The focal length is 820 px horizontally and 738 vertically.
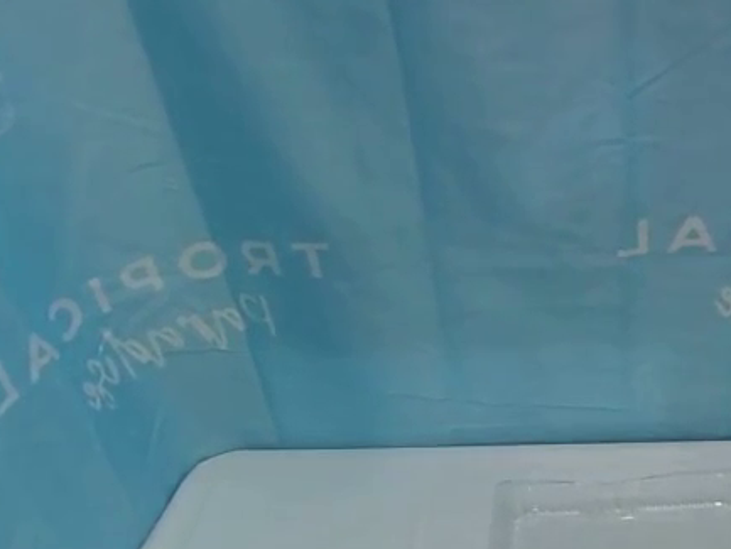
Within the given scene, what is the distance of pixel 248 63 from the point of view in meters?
0.67

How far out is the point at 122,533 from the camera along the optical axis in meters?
0.73

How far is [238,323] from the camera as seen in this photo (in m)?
0.81

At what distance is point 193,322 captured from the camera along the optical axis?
2.608 ft

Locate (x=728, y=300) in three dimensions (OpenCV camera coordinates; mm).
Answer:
(324, 23, 694)

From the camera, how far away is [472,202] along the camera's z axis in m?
0.70

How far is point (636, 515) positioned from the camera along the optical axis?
64.5 centimetres

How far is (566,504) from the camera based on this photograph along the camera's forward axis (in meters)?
0.67

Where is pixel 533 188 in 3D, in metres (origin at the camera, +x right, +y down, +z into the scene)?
(0.141, -0.080, 0.687)

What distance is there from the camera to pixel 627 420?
784 mm

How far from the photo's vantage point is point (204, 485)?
0.83 meters

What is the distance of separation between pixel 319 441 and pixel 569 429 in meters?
0.26

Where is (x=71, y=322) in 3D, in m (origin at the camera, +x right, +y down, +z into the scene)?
(-0.229, 0.046, 0.702)
